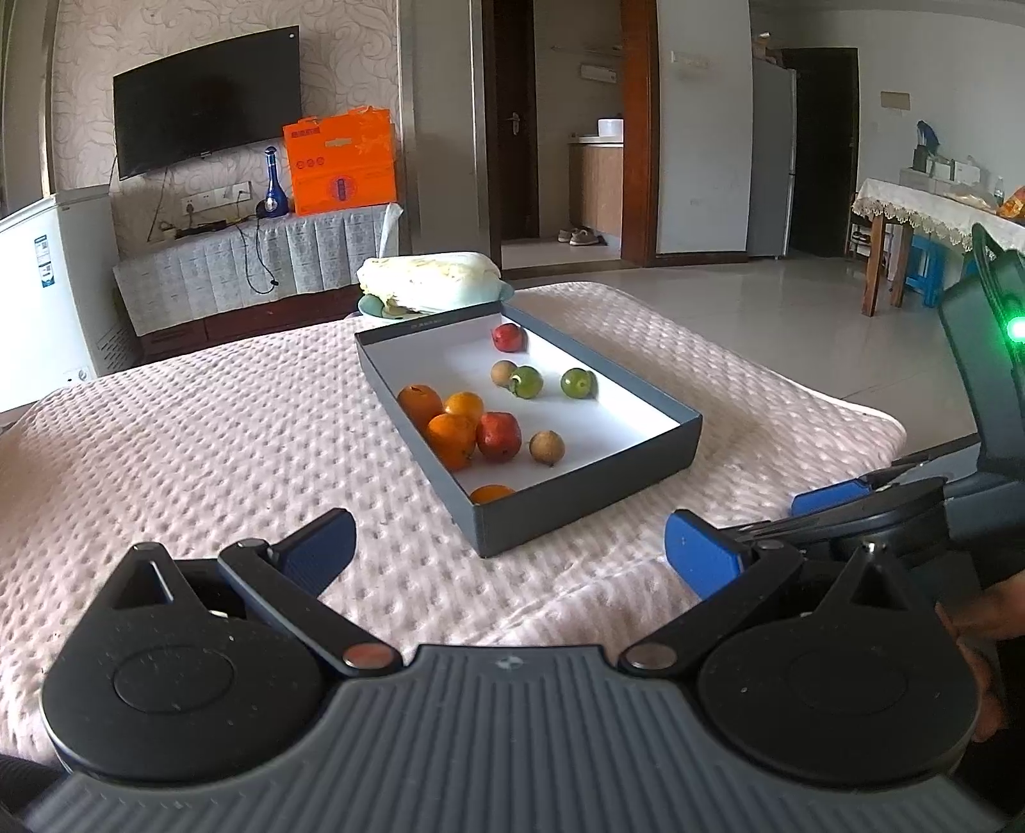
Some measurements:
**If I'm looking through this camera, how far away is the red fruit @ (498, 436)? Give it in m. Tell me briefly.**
In this image, the depth of the red fruit @ (498, 436) is roughly 0.333m.

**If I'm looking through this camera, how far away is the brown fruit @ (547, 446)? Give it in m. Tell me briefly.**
In this image, the depth of the brown fruit @ (547, 446) is roughly 0.336m.

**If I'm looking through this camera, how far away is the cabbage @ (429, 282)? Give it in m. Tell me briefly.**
In this image, the depth of the cabbage @ (429, 282) is roughly 0.579m.

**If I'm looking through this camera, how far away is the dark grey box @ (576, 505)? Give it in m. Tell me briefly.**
In this image, the depth of the dark grey box @ (576, 505) is roughly 0.287m.

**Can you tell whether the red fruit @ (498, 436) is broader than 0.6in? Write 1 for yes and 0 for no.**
1

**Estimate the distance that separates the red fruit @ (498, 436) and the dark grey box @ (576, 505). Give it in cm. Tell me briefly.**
The distance of the red fruit @ (498, 436) from the dark grey box @ (576, 505) is about 7.8cm.

